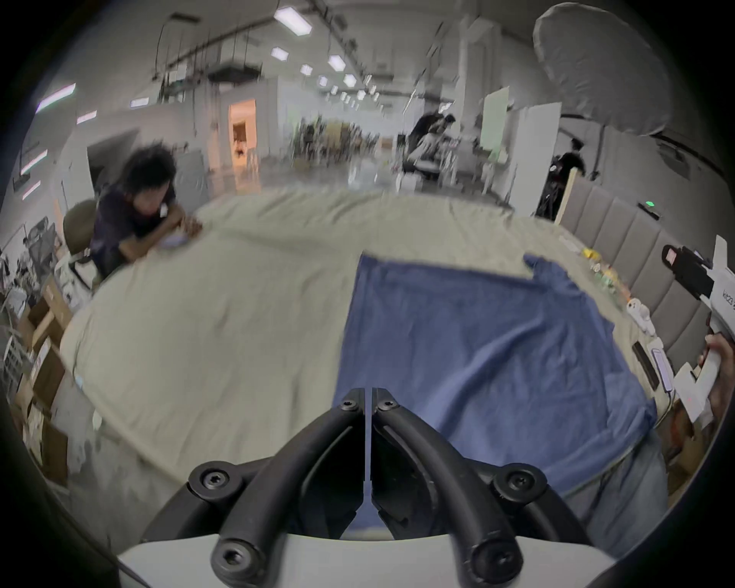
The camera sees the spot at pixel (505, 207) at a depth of 2930 millimeters.
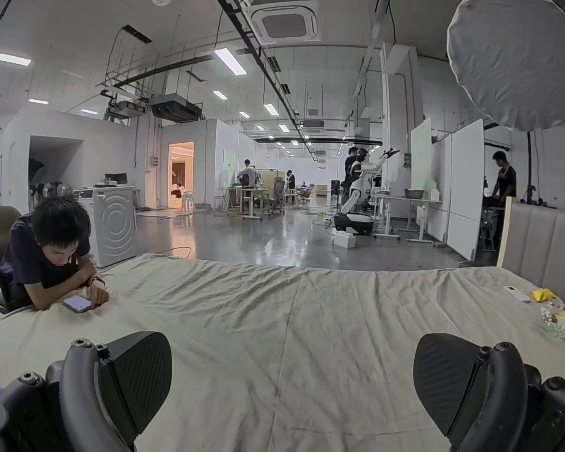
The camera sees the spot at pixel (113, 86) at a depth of 4355 millimeters.
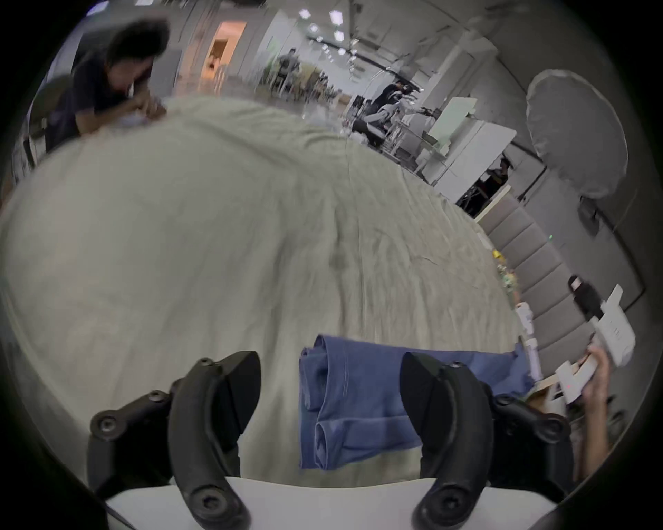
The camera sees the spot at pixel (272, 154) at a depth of 375 millimeters.
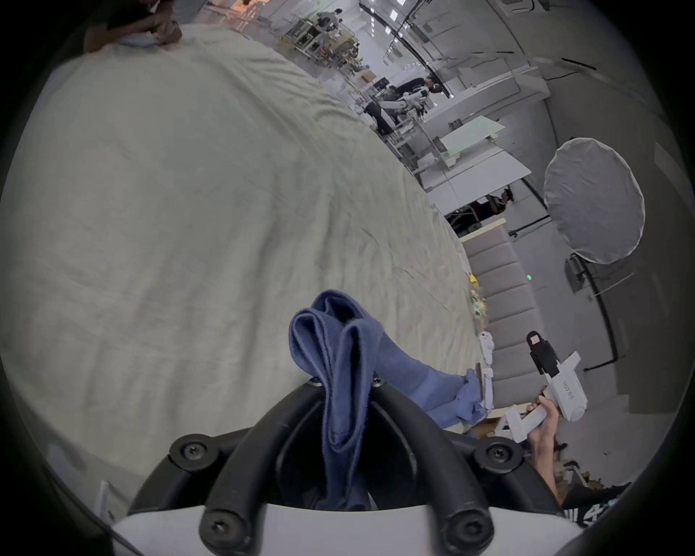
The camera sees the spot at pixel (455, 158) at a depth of 3047 millimeters.
